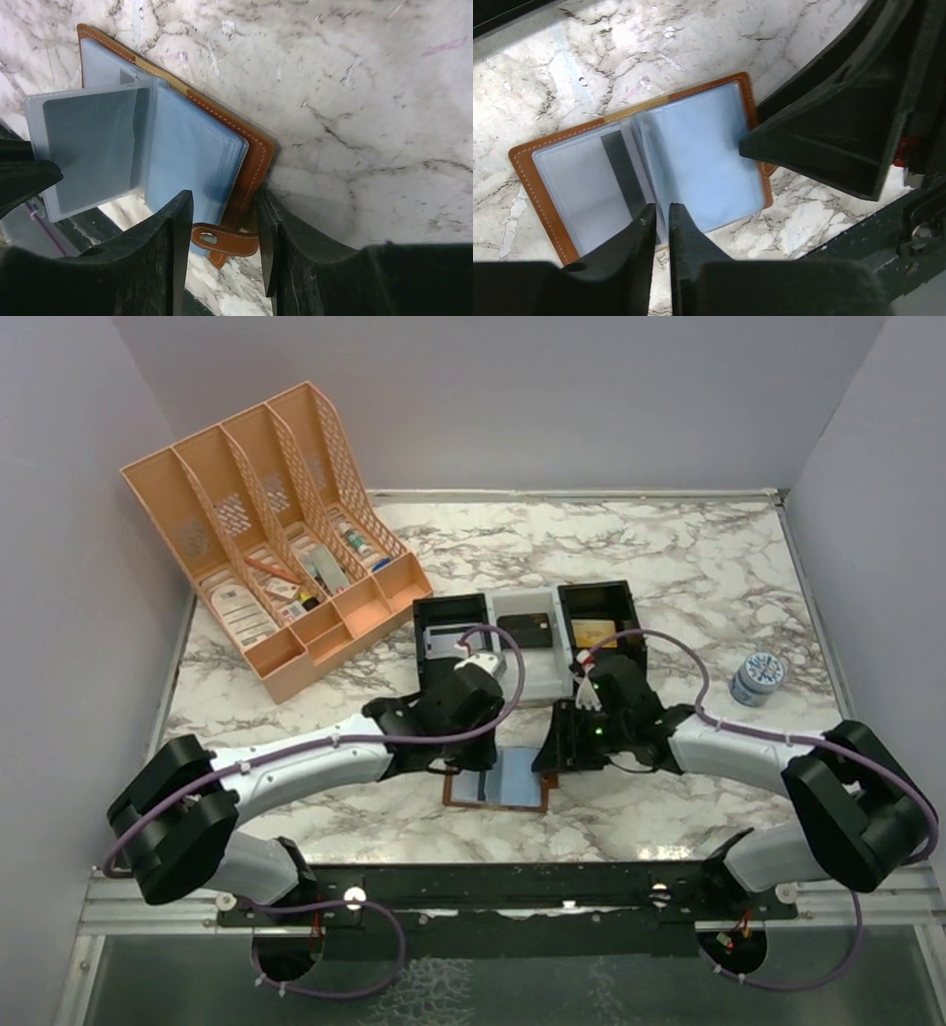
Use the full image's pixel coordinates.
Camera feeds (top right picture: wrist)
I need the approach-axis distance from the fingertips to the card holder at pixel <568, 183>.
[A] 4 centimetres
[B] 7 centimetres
A
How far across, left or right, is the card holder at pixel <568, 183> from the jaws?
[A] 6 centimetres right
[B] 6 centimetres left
B
